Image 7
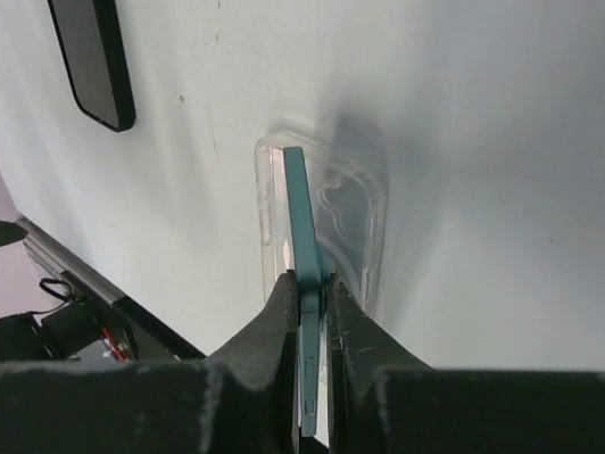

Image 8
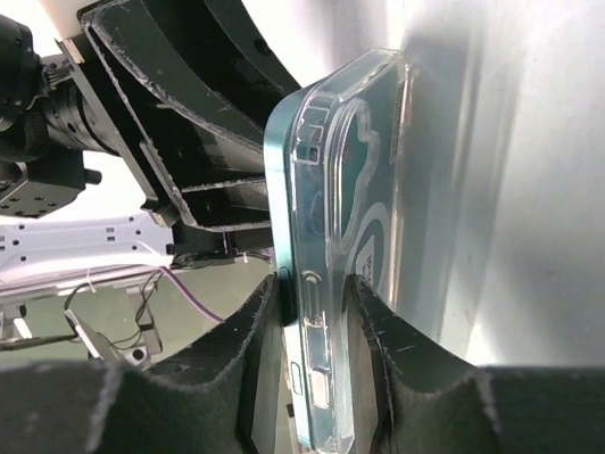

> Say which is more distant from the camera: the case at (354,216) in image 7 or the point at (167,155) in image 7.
point at (167,155) in image 7
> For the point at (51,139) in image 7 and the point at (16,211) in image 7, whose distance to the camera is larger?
point at (16,211) in image 7
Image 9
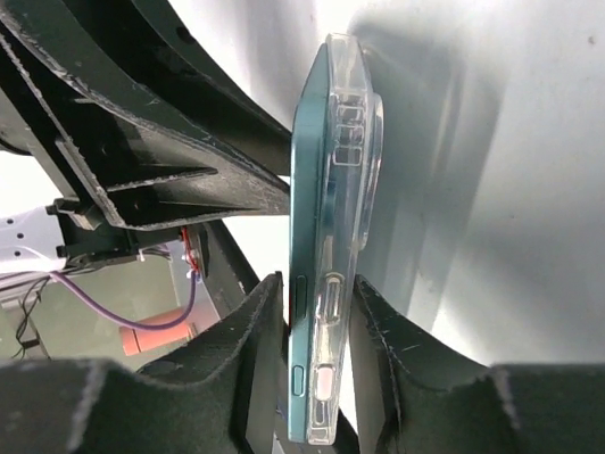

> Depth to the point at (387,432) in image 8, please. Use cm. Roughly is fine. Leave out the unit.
6
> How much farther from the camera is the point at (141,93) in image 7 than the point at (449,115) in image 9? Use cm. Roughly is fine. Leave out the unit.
18
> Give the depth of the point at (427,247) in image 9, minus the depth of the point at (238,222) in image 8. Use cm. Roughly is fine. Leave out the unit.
-6
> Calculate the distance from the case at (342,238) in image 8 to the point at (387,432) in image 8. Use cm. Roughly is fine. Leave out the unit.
8
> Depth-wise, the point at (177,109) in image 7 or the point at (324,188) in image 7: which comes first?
point at (324,188) in image 7
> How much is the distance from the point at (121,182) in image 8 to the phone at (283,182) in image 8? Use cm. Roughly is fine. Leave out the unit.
80
